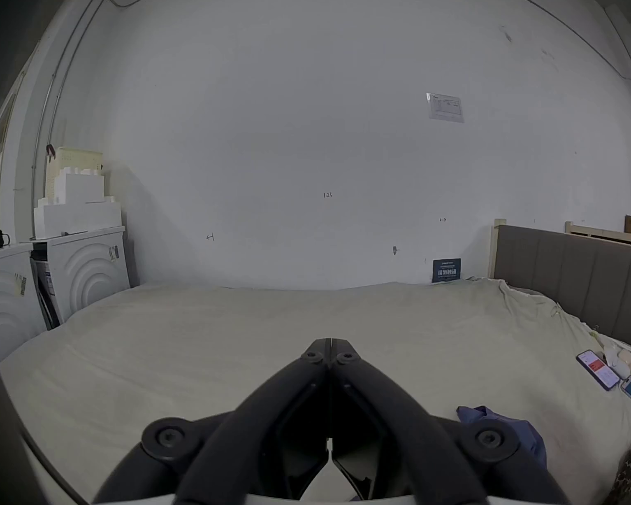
[request] Which one is closer up, the spot at pixel <376, 129> or the spot at pixel <276, 390>?
a. the spot at pixel <276, 390>
b. the spot at pixel <376, 129>
[reply] a
[request] Let me know whether the spot at pixel <480, 396> is farther from the camera than 200 mm.
a. Yes
b. No
[reply] a
[request] What depth would a depth sensor at the camera report for the spot at pixel <208, 182>?
a. 1144 mm
b. 1695 mm
[reply] a
[request] What distance separates the spot at pixel <267, 100> from the camera?
a. 1043 mm
b. 4445 mm
c. 2153 mm
[reply] a
[request] Where along the depth axis is the spot at pixel <309, 112>, counting from the camera?
a. 2178 mm
b. 1507 mm
c. 1043 mm
[reply] c
[request] Does the gap between the lens and the spot at pixel <497, 219> exceed 530 mm?
a. Yes
b. No
[reply] a
[request] distance from the spot at pixel <267, 100> to the spot at pixel <376, 129>?
a. 593 mm
b. 372 mm
[reply] a
